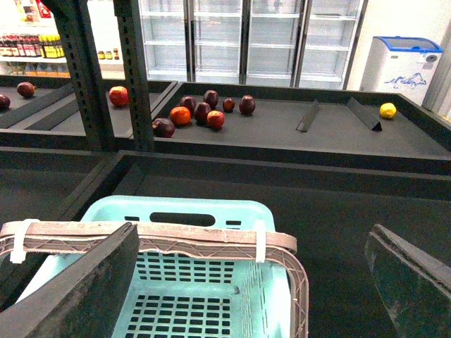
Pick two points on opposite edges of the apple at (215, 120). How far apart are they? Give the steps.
True size ~ 7.3 cm
Edges: (215, 110), (215, 128)
Size in pixels = 128 - 110 = 18 px
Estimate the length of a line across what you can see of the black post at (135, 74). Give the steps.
True size ~ 5.2 cm
Edges: (125, 76), (146, 74)
Size in pixels = sqrt((146 - 125)**2 + (76 - 74)**2) = 21 px
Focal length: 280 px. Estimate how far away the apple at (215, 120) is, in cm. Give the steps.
Distance = focal length * true size / size in pixels = 280 * 7.3 / 18 = 113.6 cm
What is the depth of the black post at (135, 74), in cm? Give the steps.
Distance = focal length * true size / size in pixels = 280 * 5.2 / 21 = 69.3 cm
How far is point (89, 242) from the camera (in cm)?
26.2
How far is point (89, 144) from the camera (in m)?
0.866
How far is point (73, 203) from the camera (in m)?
0.655
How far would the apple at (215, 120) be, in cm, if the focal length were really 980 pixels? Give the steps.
Distance = focal length * true size / size in pixels = 980 * 7.3 / 18 = 397.4 cm
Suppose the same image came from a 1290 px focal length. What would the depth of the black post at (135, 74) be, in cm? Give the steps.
Distance = focal length * true size / size in pixels = 1290 * 5.2 / 21 = 319.4 cm
